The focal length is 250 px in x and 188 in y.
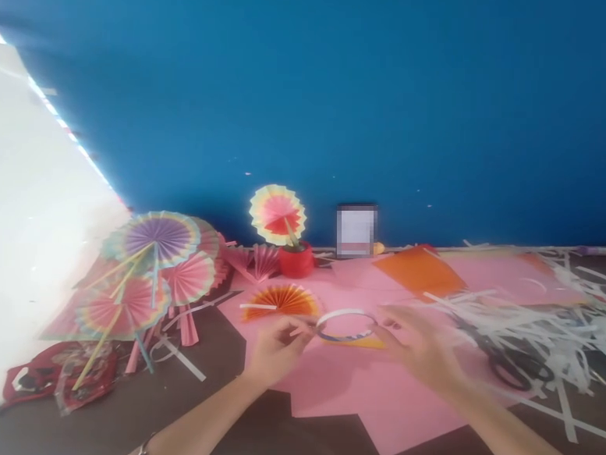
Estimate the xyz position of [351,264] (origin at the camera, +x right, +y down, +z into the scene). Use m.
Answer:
(0.103, 0.104, 0.528)

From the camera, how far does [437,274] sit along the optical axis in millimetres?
478

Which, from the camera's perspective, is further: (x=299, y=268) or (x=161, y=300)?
(x=299, y=268)

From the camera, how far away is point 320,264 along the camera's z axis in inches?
21.23

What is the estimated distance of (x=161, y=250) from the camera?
1.359 ft

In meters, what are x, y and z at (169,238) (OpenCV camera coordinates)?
(-0.236, 0.025, 0.427)

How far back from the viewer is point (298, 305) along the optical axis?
414mm

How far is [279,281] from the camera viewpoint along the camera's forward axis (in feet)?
1.569

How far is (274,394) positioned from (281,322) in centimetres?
12.7

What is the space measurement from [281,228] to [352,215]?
15.4 centimetres

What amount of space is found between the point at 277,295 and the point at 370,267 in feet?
0.683

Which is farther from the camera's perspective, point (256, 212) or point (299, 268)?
point (299, 268)

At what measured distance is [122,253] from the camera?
1.351 feet

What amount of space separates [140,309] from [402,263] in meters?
0.495

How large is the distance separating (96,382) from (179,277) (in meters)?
0.215

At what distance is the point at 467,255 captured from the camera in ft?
1.743

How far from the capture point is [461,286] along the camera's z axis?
449mm

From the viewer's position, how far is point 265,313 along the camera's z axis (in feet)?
1.329

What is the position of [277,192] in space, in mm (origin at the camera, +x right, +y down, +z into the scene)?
(-45, -81, 446)

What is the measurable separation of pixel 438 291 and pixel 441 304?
33 mm
